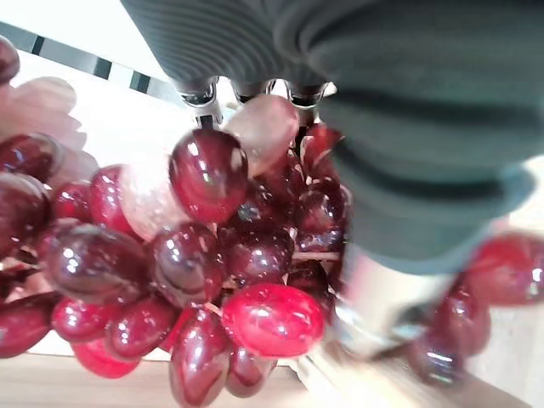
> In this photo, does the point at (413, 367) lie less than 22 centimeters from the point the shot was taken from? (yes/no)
Yes.
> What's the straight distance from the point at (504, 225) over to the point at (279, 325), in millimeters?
90
